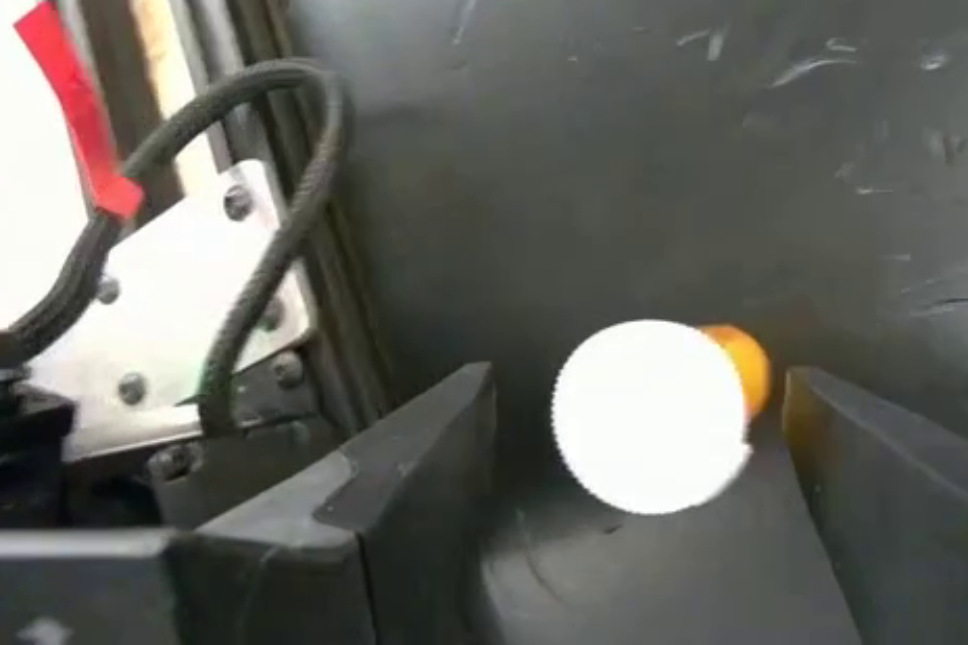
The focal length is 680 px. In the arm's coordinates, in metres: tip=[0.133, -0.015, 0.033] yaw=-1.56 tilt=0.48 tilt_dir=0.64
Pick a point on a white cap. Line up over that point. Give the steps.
White cap: at (649, 418)
Going straight down, the gripper lands at: (644, 393)
Error right in the image: about 0.002 m
Error up in the image: about -0.003 m
Image right, in the arm's axes = (cos(yaw), sin(yaw)) = (cos(-1.56), sin(-1.56)) = (0.011, -1.000)
Image up, in the arm's axes = (-sin(yaw), cos(yaw)) = (1.000, 0.011)
Move = error right * image right + error up * image up = 0.002 * (0.011, -1.000) + (-0.003) * (1.000, 0.011) = (-0.003, -0.002) m
Goal = tip + move = (0.133, -0.015) + (-0.003, -0.002) = (0.130, -0.017) m
Length of the move = sqrt((-0.003)^2 + (-0.002)^2) = 0.004 m
Lined up before the move (within 0.02 m)? 0.004 < 0.02, so yes
